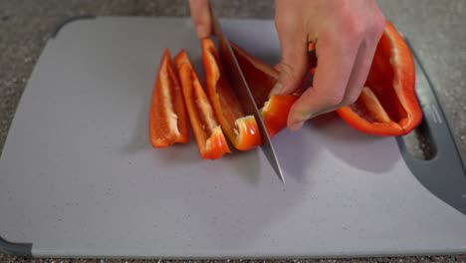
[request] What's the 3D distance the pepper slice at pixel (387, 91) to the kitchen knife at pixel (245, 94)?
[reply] Estimated: 12.9 centimeters.
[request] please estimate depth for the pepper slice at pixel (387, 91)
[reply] The camera is 58.9 centimeters from the pepper slice at pixel (387, 91).
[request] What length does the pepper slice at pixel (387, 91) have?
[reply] I'd put the pepper slice at pixel (387, 91) at 9.1 centimeters.
